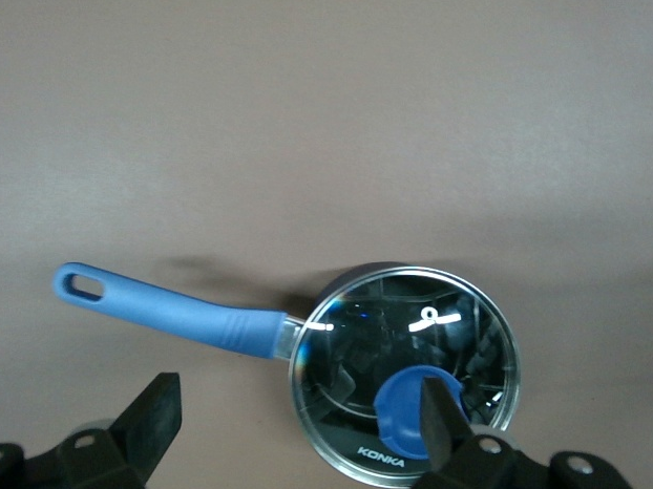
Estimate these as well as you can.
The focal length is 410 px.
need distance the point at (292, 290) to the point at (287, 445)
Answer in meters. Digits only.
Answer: 0.154
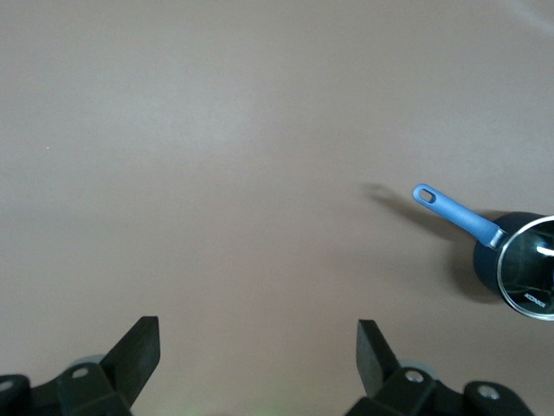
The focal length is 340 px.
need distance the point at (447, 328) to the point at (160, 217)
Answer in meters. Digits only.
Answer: 0.587
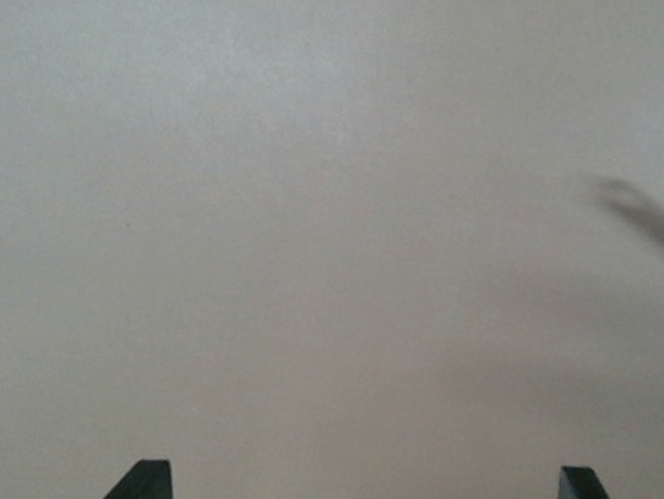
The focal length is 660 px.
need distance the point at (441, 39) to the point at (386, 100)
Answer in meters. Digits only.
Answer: 0.076
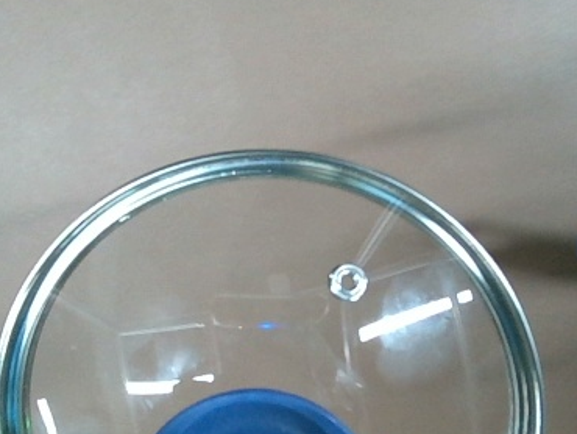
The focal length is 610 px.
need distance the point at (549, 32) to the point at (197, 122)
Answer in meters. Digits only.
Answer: 0.226
